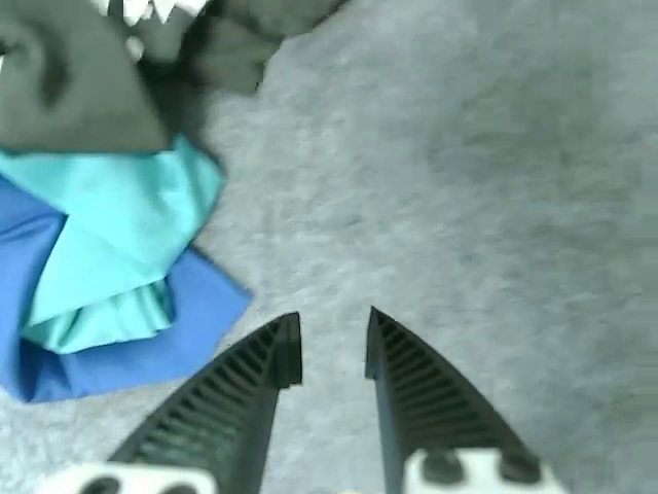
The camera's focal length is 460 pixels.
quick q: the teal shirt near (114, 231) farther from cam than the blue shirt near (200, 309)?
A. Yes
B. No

B

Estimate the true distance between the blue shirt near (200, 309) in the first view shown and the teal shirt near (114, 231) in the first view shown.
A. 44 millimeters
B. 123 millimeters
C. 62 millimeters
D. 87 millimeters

C

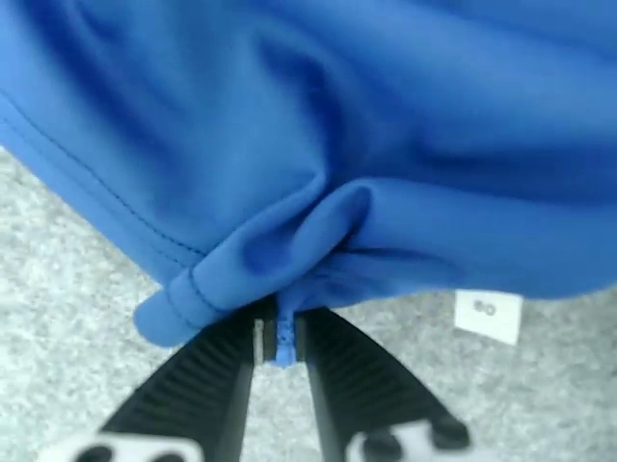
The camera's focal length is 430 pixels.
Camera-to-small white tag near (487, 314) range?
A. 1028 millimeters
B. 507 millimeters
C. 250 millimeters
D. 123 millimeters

D

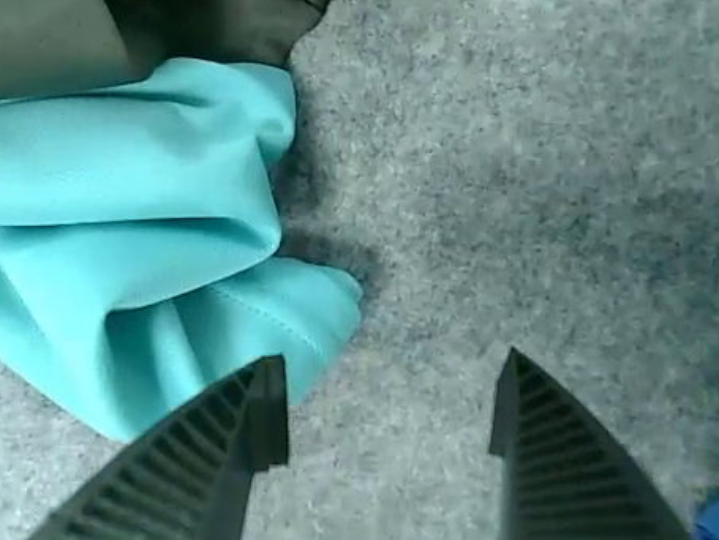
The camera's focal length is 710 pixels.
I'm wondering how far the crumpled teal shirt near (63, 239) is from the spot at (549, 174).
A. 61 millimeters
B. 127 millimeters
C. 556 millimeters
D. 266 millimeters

B

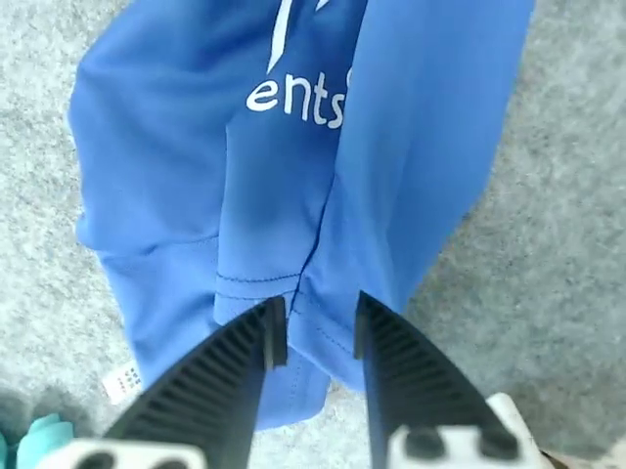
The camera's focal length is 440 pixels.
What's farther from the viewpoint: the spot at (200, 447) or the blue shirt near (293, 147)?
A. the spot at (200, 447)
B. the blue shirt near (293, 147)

B

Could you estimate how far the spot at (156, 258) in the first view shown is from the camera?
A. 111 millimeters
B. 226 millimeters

B

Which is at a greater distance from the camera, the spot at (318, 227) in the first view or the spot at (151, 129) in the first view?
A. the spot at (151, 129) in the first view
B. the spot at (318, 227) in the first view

B

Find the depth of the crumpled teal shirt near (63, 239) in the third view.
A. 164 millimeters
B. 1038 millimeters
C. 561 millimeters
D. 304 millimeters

A

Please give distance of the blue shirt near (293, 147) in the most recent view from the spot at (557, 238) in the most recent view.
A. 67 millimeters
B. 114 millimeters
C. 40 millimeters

B

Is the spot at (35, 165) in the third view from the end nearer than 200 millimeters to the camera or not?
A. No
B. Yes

B

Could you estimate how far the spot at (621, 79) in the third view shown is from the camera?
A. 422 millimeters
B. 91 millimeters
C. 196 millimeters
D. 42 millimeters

C

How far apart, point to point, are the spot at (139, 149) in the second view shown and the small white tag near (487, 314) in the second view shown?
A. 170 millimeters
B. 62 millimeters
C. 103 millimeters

C

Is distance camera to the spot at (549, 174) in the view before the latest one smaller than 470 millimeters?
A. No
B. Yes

B

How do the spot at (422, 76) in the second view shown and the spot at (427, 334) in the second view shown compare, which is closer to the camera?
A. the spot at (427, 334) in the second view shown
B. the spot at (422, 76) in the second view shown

B

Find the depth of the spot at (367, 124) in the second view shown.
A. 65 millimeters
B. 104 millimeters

B

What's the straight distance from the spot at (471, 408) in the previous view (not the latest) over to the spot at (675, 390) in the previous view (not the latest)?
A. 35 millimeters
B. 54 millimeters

B

